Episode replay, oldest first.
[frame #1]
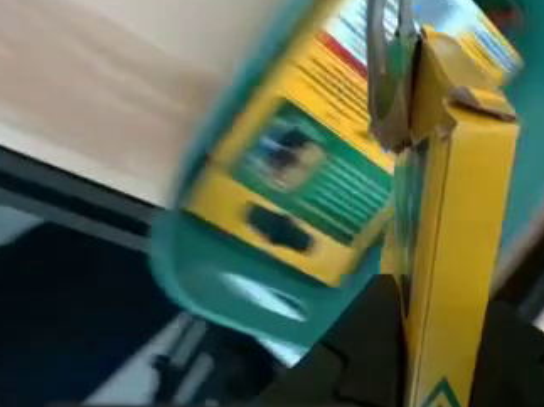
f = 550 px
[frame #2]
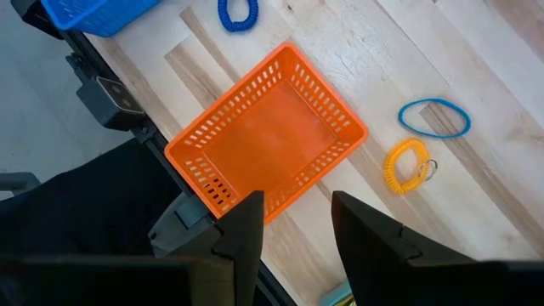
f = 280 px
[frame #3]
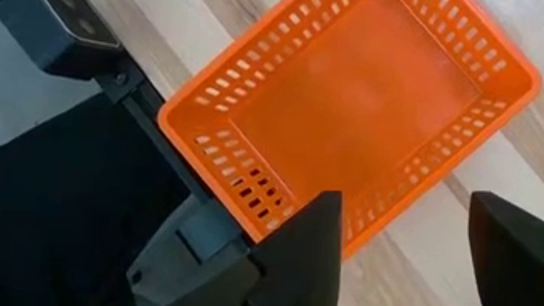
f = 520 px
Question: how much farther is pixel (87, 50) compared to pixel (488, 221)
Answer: Approx. 0.203 meters.

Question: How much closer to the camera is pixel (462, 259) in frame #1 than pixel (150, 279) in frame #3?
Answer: 0.270 meters.

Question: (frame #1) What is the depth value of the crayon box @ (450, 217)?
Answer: Approx. 0.062 meters.

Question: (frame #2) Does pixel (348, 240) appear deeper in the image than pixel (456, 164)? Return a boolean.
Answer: False

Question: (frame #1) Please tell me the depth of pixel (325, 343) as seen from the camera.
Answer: Approx. 0.075 meters.

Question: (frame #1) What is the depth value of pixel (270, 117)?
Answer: Approx. 0.186 meters.

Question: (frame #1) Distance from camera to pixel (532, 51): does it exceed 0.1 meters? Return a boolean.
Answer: True

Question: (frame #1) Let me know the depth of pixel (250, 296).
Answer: Approx. 0.190 meters.

